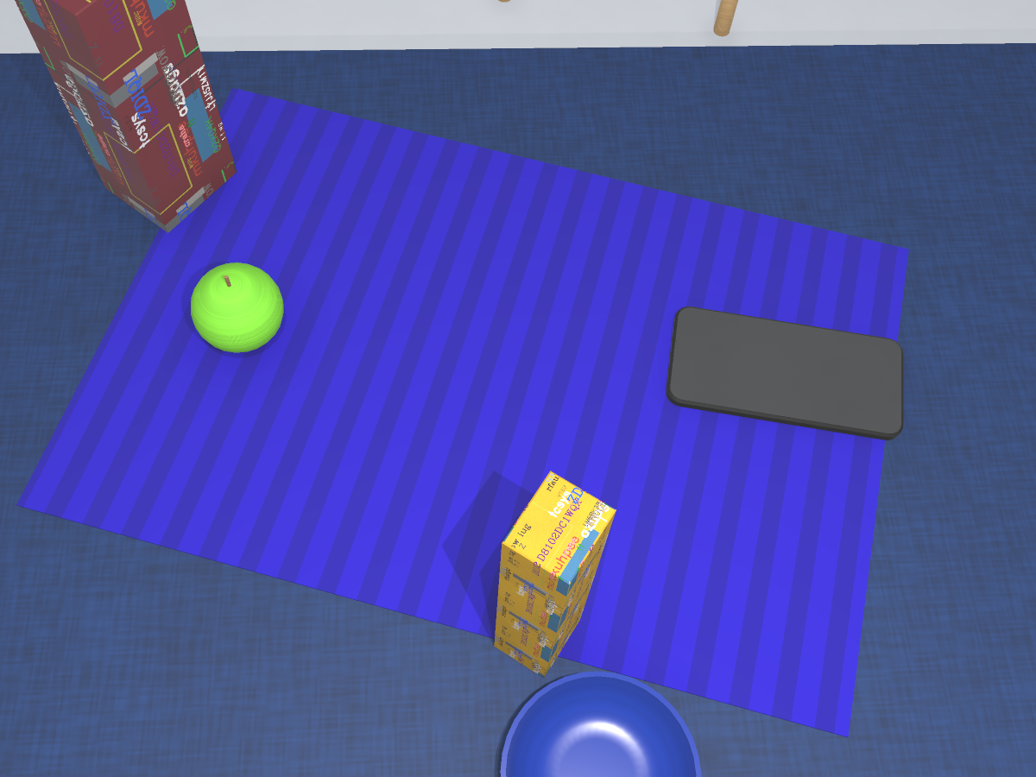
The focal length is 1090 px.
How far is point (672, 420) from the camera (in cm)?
73.5
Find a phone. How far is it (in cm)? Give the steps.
Position in the image: (786, 373)
Edges: (670, 354), (902, 391)
Span in the image = sqrt((902 - 670)^2 + (391 - 354)^2) = 235 px
Real span ≈ 16.0 cm
Depth = focal length * real span / span in the image = 1090 * 16.0 / 235 = 74.2 cm
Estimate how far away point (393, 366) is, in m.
0.746
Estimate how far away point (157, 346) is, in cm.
74.6
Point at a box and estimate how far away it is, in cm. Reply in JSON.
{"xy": [548, 571], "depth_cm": 48.5}
